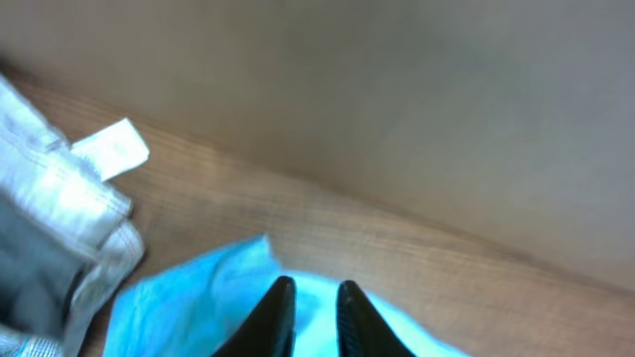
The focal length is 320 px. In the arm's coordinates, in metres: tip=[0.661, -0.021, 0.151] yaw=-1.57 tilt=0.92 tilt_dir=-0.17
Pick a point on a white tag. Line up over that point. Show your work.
White tag: pixel (110, 149)
Where the gripper would land: (268, 316)
Error right in the picture ~ -0.132 m
Error up in the picture ~ 0.117 m
Picture right, in the arm's axes = (cos(yaw), sin(yaw)) = (cos(-1.57), sin(-1.57)) = (0.001, -1.000)
Picture up, in the arm's axes = (-sin(yaw), cos(yaw)) = (1.000, 0.001)
Move = error right * picture right + error up * picture up = -0.132 * (0.001, -1.000) + 0.117 * (1.000, 0.001) = (0.117, 0.132) m
Target = tip + move = (0.661, -0.021) + (0.117, 0.132) = (0.778, 0.111) m
Distance to move = sqrt(0.117**2 + 0.132**2) = 0.176 m
Lined up to begin with (within 0.02 m)? 0.176 >= 0.02, so no
